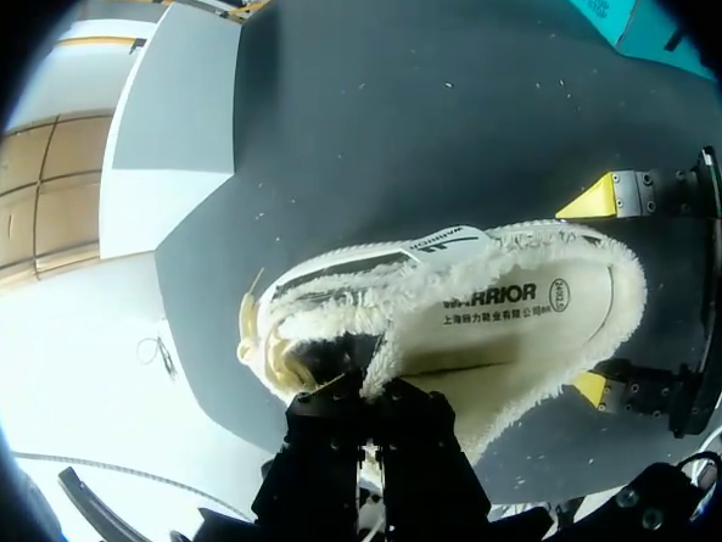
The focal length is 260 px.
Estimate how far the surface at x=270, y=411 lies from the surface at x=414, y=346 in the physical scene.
Looks like 0.239 m.
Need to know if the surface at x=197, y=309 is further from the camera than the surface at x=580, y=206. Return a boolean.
true
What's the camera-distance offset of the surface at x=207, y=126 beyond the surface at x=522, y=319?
I'd say 0.094 m.
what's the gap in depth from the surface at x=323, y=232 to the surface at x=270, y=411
Approximately 0.085 m.
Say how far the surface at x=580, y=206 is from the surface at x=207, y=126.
My estimate is 0.320 m.
